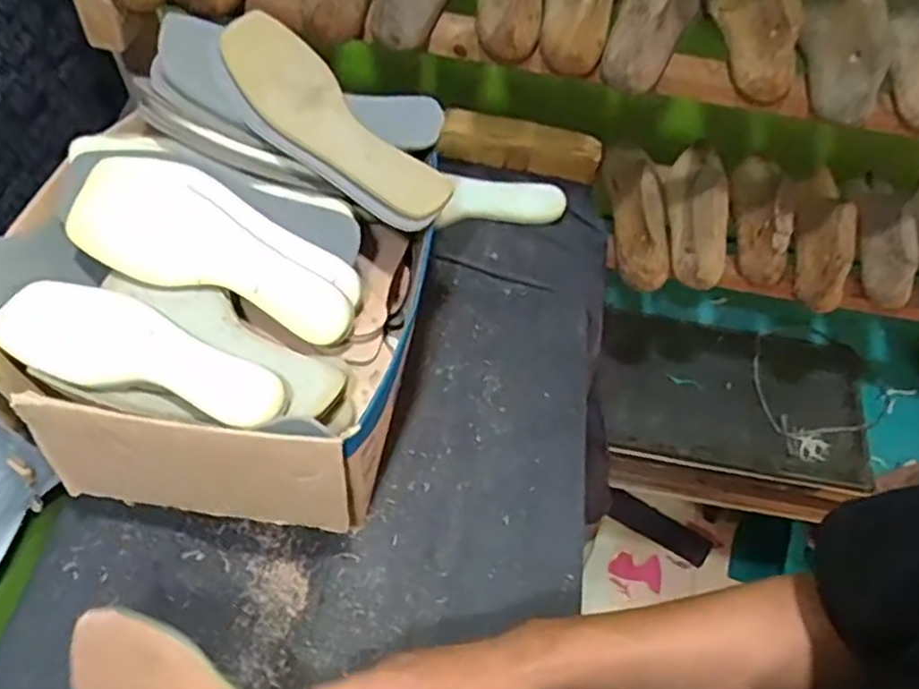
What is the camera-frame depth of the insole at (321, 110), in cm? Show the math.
Opposite edges: (222, 32), (426, 227)
True size across the view ≈ 24.0 cm
Apparent size = √((426 − 222)² + (227 − 32)²) = 282 px
Focal length ≈ 700 px
Distance = focal length × true size / apparent size = 700 × 24.0 / 282 = 59.6 cm
